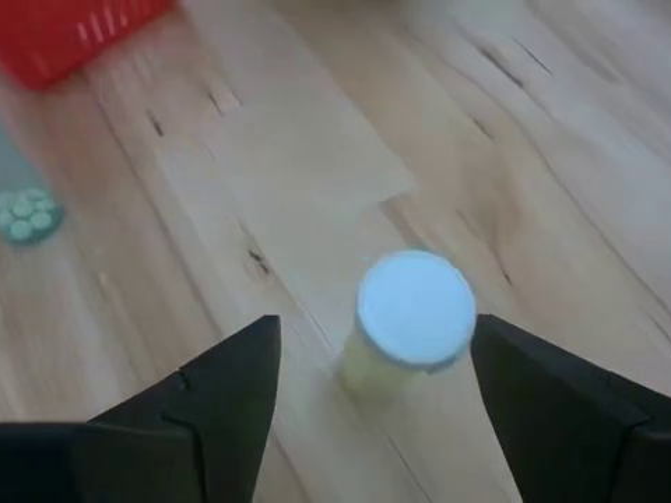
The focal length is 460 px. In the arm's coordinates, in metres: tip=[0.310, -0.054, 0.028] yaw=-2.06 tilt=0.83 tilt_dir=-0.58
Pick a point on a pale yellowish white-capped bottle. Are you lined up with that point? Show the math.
Pale yellowish white-capped bottle: at (414, 313)
Going straight down, the gripper lands at: (379, 331)
Error right in the image: about 0.004 m
Error up in the image: about -0.001 m
Image right, in the arm's axes = (cos(yaw), sin(yaw)) = (cos(-2.06), sin(-2.06)) = (-0.470, -0.883)
Image up, in the arm's axes = (-sin(yaw), cos(yaw)) = (0.883, -0.470)
Move = error right * image right + error up * image up = 0.004 * (-0.470, -0.883) + (-0.001) * (0.883, -0.470) = (-0.003, -0.003) m
Target = tip + move = (0.310, -0.054) + (-0.003, -0.003) = (0.307, -0.057) m
Distance to move = sqrt((-0.003)^2 + (-0.003)^2) = 0.004 m
Lined up (within 0.02 m)? 0.004 < 0.02, so yes
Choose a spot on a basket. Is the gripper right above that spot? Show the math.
Basket: at (52, 28)
Going straight down, the gripper lands at: (379, 331)
Error right in the image: about -0.119 m
Error up in the image: about 0.124 m
Image right, in the arm's axes = (cos(yaw), sin(yaw)) = (cos(-2.06), sin(-2.06)) = (-0.470, -0.883)
Image up, in the arm's axes = (-sin(yaw), cos(yaw)) = (0.883, -0.470)
Move = error right * image right + error up * image up = -0.119 * (-0.470, -0.883) + 0.124 * (0.883, -0.470) = (0.165, 0.047) m
Target = tip + move = (0.310, -0.054) + (0.165, 0.047) = (0.475, -0.007) m
Distance to move = sqrt(0.165^2 + 0.047^2) = 0.172 m
Lined up (within 0.02 m)? 0.172 >= 0.02, so no
